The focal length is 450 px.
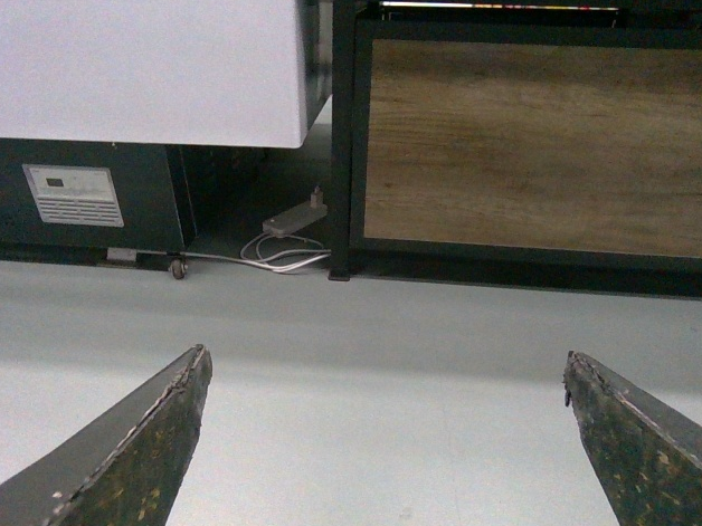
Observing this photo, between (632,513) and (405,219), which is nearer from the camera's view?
(632,513)

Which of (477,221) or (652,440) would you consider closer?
(652,440)

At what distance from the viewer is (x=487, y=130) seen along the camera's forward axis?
33.92 inches

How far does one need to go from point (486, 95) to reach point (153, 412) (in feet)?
2.880

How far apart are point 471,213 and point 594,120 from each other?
0.284 m

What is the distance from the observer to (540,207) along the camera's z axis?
92.9cm

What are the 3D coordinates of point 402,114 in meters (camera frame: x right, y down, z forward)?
(0.100, -0.286, 0.860)

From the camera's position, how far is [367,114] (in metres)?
0.861

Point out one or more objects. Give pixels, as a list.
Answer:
- power strip [291, 220]

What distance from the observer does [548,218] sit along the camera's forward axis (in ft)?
3.084

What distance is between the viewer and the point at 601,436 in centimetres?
8.6

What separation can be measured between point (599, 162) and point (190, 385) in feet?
3.182

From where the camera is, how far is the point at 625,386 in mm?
84

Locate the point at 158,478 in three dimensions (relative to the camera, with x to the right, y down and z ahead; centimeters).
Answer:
(-3.4, 3.8, 7.7)

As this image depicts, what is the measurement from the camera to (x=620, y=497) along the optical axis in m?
0.082

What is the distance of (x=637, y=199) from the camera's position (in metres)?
0.904

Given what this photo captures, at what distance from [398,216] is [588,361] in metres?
0.881
